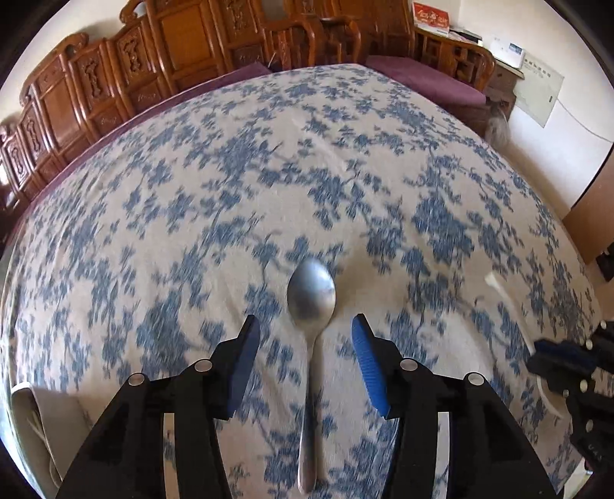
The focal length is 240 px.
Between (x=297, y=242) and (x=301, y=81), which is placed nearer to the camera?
(x=297, y=242)

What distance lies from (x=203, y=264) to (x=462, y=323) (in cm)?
19.0

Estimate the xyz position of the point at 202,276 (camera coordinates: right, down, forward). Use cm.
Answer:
(-7.5, 1.1, 15.9)

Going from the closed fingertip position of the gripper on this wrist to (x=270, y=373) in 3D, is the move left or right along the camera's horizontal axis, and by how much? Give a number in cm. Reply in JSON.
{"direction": "left", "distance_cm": 2.1}

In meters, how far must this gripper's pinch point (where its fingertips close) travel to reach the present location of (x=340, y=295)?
0.031

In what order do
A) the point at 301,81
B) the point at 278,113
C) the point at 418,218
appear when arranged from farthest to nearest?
the point at 301,81, the point at 278,113, the point at 418,218

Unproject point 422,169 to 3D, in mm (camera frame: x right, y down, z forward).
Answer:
(114, -90, 201)

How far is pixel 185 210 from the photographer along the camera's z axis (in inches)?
7.57

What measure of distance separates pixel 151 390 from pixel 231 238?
5.04 inches

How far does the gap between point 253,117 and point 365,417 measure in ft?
1.116

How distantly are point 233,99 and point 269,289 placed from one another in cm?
35.0

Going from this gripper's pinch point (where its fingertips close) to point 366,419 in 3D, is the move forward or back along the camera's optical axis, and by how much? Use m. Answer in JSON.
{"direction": "back", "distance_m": 0.021}

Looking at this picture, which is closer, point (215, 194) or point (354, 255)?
point (354, 255)

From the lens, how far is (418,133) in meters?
0.236

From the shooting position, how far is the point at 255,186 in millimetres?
199

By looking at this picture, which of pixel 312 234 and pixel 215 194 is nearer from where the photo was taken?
pixel 312 234

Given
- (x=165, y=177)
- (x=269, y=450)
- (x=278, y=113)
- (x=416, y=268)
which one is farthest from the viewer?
(x=278, y=113)

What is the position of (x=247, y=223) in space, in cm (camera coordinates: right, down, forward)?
(-4.6, -2.9, 17.9)

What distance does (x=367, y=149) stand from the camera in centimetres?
21.8

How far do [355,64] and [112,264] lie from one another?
60.1 cm

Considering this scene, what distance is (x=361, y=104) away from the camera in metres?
0.274

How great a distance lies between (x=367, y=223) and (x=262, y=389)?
13.6cm

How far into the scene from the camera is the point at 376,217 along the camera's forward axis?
175 millimetres

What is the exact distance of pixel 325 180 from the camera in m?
0.197

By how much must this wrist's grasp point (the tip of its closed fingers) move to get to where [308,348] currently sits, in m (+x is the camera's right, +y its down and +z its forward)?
(0.001, 0.017, 0.002)

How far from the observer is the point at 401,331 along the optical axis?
0.133 meters

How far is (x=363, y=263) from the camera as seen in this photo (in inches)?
6.17
